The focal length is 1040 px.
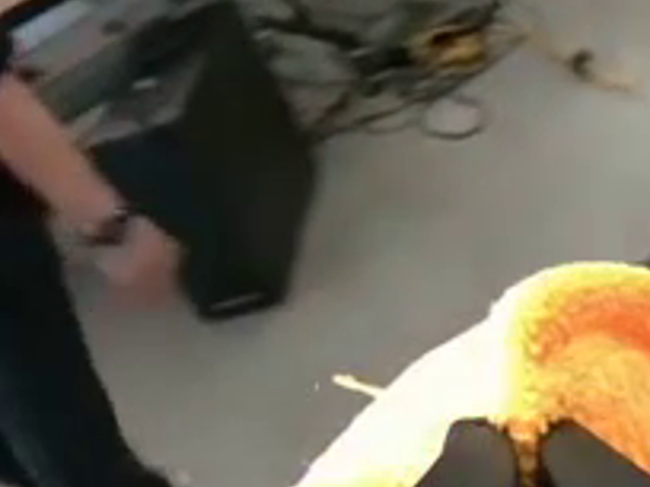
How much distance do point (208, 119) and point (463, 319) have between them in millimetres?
750

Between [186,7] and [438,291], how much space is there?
3.339ft

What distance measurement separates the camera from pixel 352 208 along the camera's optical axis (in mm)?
2823

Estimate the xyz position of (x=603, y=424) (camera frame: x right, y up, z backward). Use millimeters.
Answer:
(30, -19, -107)

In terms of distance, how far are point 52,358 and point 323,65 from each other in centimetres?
217.8

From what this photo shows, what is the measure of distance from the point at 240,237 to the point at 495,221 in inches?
24.24

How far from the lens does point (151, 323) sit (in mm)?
2805

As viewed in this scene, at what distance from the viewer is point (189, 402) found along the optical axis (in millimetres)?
2470

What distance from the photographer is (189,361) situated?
8.547 ft

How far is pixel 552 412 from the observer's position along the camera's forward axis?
104mm

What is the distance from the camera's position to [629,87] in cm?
270.5

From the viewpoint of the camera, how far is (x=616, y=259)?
2212 mm

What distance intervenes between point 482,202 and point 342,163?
0.573m

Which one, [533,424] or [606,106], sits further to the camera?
[606,106]

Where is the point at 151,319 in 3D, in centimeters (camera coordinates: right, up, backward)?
(-45.6, -20.7, -281.9)

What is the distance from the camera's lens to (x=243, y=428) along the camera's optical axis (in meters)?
2.327

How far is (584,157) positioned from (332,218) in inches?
27.38

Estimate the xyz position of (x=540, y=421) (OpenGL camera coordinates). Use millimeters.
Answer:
(21, -18, -100)

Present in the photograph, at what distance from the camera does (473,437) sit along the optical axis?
97 mm
